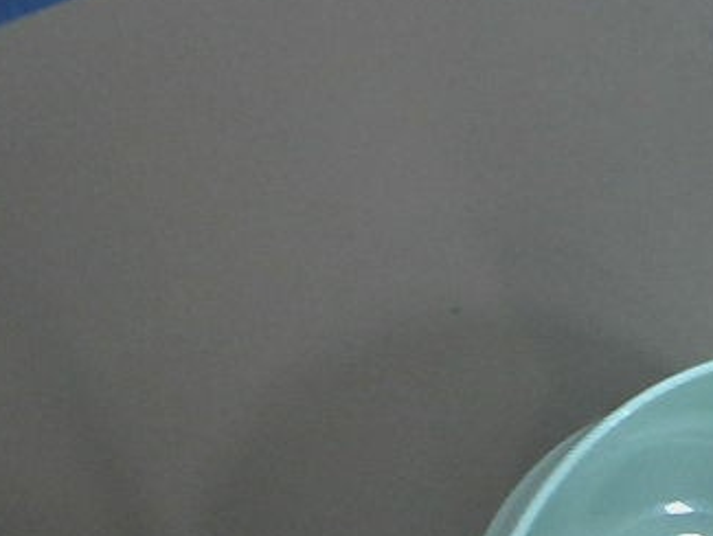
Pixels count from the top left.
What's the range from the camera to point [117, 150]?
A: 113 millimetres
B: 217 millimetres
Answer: B
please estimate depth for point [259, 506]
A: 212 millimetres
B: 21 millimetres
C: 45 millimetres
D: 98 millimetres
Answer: A
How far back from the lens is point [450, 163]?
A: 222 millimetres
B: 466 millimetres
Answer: A
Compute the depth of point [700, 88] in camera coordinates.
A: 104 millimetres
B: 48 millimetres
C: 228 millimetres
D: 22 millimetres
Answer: C
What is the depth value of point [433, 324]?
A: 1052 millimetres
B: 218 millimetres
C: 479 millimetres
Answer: B
